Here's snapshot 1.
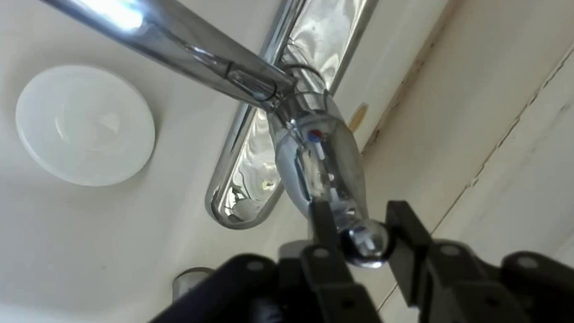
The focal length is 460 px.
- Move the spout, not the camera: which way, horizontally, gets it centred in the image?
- right
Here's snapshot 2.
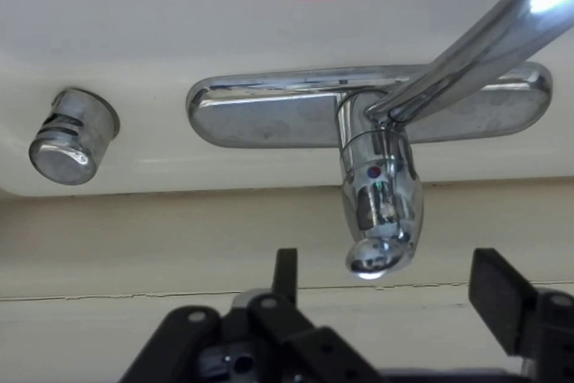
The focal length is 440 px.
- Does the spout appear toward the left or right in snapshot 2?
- right
